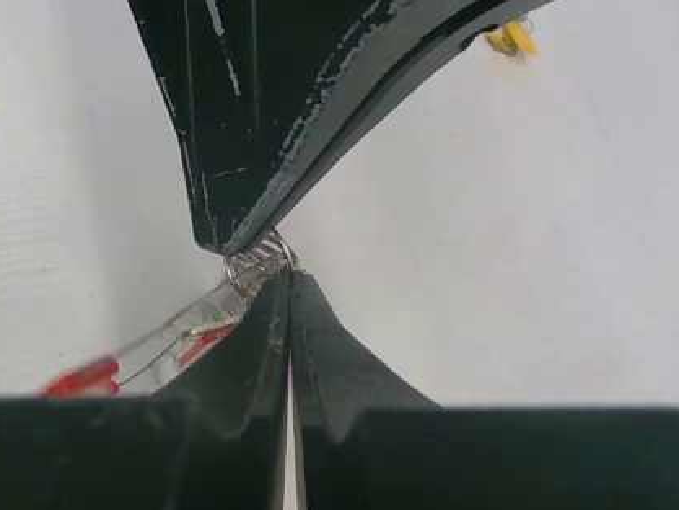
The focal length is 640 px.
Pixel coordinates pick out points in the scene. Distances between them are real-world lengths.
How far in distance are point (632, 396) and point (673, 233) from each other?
0.14 metres

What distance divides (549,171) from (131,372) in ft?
1.00

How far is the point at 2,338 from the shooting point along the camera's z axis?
0.892 feet

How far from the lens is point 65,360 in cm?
28.0

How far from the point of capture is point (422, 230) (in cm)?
38.3

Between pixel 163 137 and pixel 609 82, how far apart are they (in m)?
0.36

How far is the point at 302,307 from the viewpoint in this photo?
12.0 centimetres

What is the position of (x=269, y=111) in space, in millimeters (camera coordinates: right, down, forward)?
(-14, -29, 128)

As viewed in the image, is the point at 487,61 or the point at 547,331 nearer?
the point at 547,331

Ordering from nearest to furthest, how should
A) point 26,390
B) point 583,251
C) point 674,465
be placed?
1. point 674,465
2. point 26,390
3. point 583,251

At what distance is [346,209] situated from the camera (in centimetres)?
36.6

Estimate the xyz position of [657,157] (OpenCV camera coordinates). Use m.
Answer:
(0.241, -0.075, 0.495)

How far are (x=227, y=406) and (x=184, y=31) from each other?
0.295 feet

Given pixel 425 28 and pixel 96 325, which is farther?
pixel 96 325

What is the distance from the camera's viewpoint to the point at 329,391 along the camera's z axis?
0.270 ft

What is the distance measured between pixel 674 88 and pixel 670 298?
192 millimetres

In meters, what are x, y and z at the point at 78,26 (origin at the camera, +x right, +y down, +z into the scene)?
(-0.143, -0.125, 0.330)

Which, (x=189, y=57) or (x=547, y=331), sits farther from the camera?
(x=547, y=331)

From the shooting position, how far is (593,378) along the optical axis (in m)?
0.40

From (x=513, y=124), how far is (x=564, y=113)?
52mm

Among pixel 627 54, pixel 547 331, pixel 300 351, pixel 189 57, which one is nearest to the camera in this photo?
pixel 300 351

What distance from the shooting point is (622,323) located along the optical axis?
16.84 inches

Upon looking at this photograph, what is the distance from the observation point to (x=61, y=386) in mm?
274
